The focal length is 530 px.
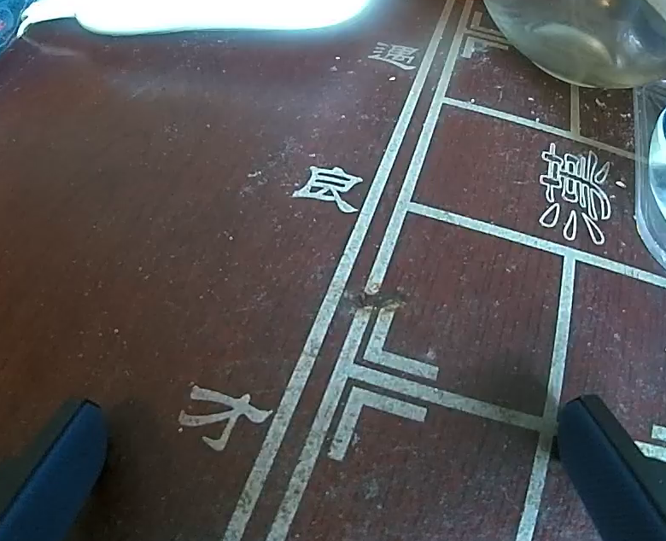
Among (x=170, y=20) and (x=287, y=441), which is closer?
(x=287, y=441)

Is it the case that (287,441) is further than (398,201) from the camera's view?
No

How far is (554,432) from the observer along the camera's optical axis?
0.110m

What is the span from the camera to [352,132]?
16.2 cm

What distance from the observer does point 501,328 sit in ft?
0.409

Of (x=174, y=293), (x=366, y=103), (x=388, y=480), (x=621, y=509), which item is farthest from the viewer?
(x=366, y=103)

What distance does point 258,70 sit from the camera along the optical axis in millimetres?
180

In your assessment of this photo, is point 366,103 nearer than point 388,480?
No

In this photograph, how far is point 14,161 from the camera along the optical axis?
0.518ft

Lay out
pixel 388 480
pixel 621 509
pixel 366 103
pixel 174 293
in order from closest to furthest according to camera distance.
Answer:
pixel 621 509 < pixel 388 480 < pixel 174 293 < pixel 366 103

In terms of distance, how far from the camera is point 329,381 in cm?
11.8

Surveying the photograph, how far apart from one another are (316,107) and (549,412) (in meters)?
0.119

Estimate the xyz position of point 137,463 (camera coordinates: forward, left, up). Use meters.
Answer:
(0.106, 0.043, -0.044)

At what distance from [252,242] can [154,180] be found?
0.040 meters

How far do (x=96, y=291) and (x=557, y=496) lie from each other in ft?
0.413

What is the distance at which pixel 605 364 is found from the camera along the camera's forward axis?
0.389 feet

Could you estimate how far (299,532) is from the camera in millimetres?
99

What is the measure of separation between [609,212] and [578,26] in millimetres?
66

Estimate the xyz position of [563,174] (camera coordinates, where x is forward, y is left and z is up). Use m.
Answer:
(0.154, -0.073, 0.030)

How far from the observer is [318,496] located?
0.339 ft

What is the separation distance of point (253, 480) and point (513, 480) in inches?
2.23

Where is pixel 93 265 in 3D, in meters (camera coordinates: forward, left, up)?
(0.135, 0.067, 0.001)

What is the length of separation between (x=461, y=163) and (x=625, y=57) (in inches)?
3.04
